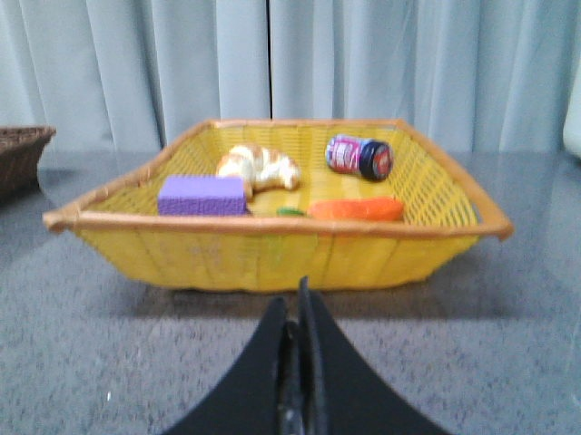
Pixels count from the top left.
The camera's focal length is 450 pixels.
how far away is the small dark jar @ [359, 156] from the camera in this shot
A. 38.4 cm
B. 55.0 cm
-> B.
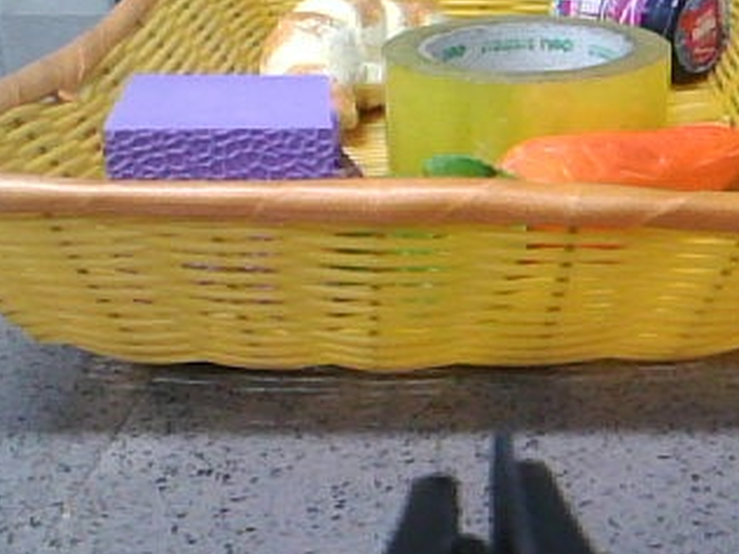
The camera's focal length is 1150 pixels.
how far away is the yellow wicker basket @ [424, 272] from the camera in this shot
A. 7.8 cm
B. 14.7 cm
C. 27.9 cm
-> C.
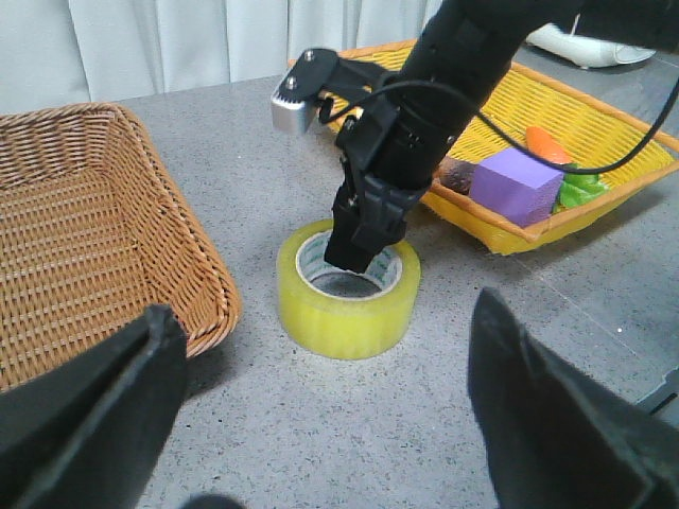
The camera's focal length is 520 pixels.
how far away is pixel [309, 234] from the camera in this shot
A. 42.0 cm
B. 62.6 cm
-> A.
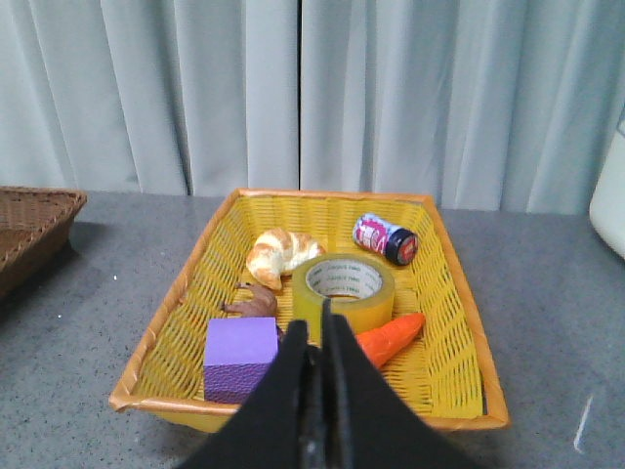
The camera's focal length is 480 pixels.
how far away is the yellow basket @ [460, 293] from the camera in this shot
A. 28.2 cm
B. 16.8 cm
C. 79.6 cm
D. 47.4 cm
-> D.
